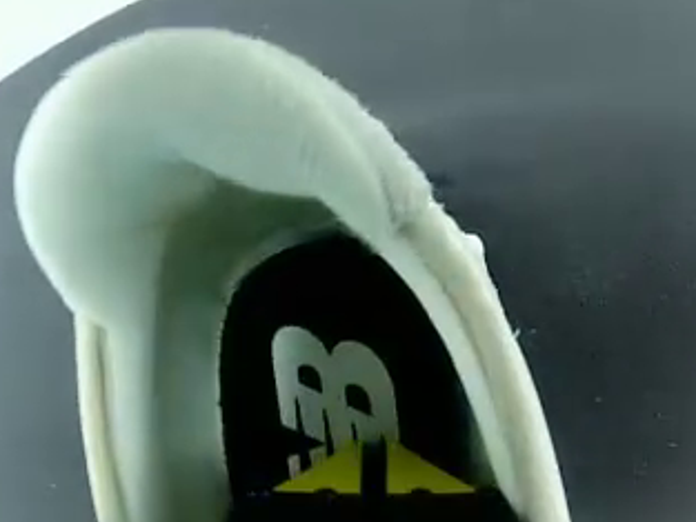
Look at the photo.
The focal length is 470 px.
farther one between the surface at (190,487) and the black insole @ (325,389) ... The black insole @ (325,389).
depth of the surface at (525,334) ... 13.7cm.
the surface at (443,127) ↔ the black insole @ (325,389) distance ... 9.7cm.
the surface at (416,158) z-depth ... 15.5cm.
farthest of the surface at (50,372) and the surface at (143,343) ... The surface at (50,372).
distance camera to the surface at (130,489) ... 7.3cm.
